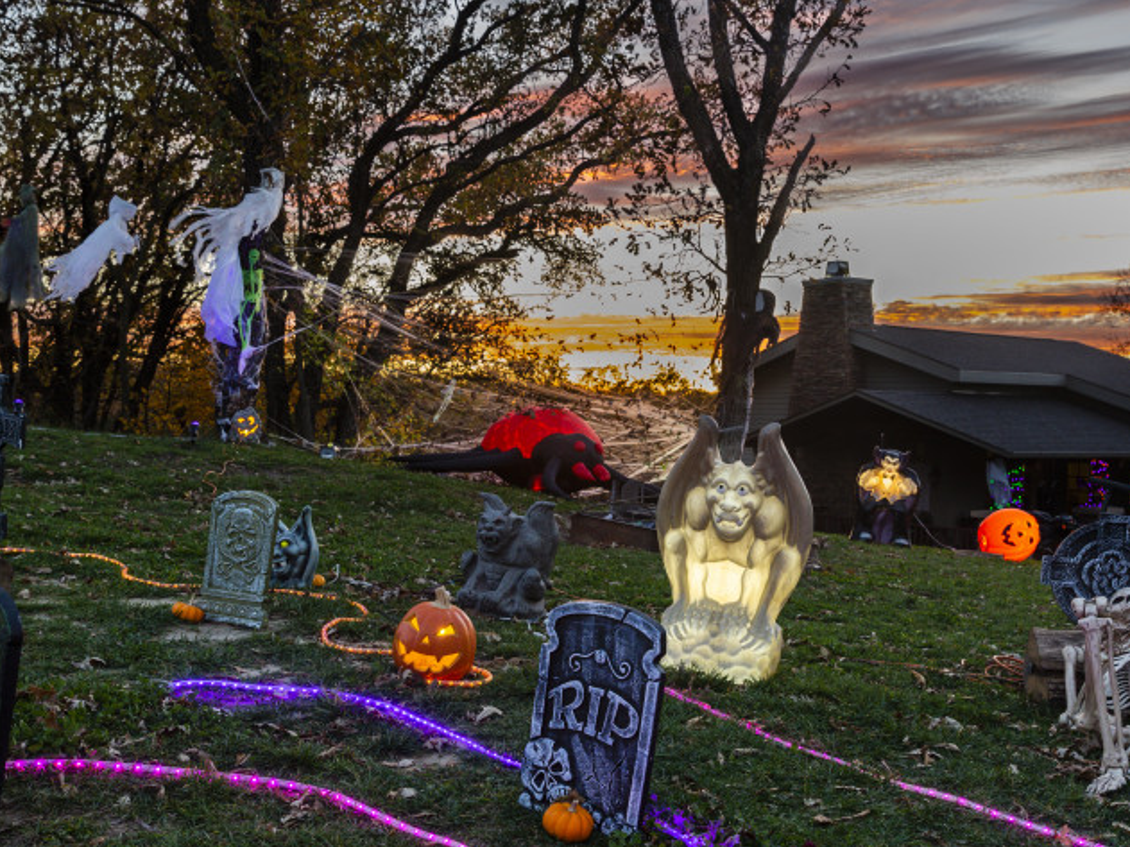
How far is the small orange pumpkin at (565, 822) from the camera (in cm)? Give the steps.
Edge pixels: (541, 819), (594, 819)
Physical size ≈ 24.6 cm
Apparent size = 594 − 541 = 53 px
Focal length ≈ 1100 px
Distance from the camera = focal length × physical size / apparent size = 1100 × 24.6 / 53 = 510.6 cm
